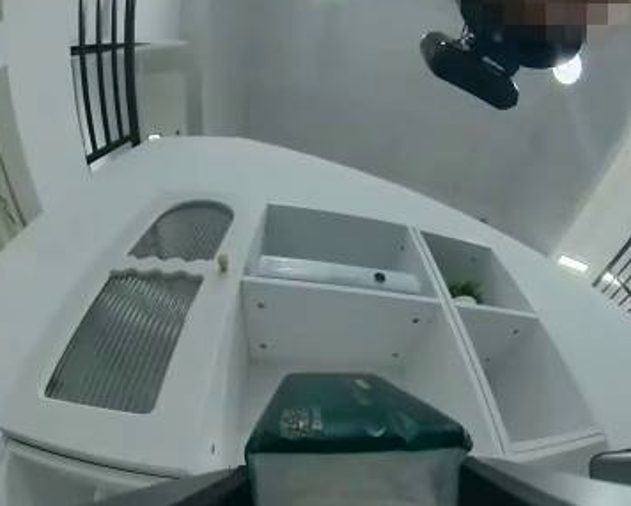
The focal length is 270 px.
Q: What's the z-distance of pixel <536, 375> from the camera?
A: 0.45 m.
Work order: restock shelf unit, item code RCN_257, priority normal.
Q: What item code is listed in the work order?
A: RCN_257
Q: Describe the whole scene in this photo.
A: A white cabinet with open shelves and a door with ribbed glass panels is seen from a tilted, wide-angle view. A dark green and clear package is held at the bottom of the frame, and the shelves hold a long white item and a small green plant. Black railings, a pale ceiling and some lights are visible around the cabinet.
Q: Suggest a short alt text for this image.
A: Green package held before white shelves
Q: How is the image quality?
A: The image is somewhat soft and low in detail, with wide-angle distortion.
